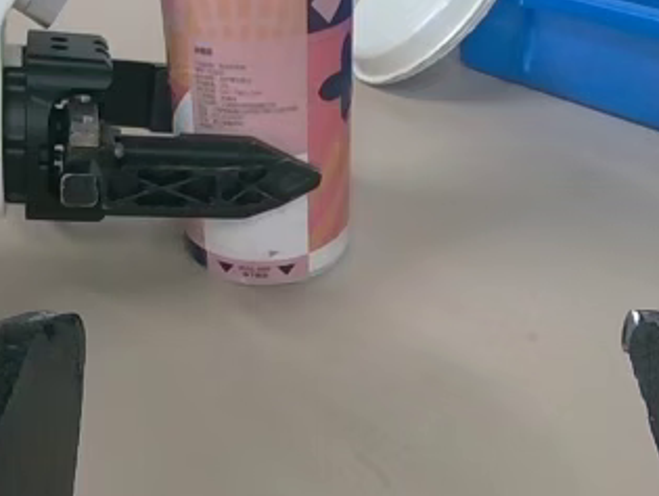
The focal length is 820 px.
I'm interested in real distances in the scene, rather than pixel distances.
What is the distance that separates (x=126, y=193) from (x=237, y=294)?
0.056 metres

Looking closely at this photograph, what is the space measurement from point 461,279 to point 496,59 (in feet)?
0.631

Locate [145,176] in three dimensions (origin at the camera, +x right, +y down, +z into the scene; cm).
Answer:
(-6.1, -2.3, 26.6)

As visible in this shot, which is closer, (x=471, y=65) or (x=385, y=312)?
(x=385, y=312)

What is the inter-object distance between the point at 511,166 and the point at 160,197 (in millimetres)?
183

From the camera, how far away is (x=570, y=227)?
34.3 cm

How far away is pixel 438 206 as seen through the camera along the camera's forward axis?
1.163 feet

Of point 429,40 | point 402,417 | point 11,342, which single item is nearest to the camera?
point 11,342

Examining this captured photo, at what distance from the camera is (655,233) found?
0.342 metres

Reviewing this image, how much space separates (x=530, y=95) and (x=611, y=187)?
0.325 ft

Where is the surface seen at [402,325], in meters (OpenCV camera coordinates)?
(0.025, 0.027, 0.286)

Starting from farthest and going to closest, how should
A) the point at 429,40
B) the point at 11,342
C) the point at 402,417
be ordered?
the point at 429,40 > the point at 402,417 > the point at 11,342

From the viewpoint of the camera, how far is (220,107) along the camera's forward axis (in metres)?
0.272

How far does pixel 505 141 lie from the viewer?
40.6 centimetres

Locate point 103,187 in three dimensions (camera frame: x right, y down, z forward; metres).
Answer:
(-0.075, -0.020, 0.267)

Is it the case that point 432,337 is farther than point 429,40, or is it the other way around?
point 429,40

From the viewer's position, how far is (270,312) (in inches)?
11.39

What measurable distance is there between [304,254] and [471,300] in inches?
2.47

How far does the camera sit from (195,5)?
26.0 centimetres

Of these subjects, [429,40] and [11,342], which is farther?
[429,40]

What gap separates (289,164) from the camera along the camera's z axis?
0.906 feet

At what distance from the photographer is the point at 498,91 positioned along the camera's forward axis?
0.457 metres

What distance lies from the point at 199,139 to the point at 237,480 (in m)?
0.110
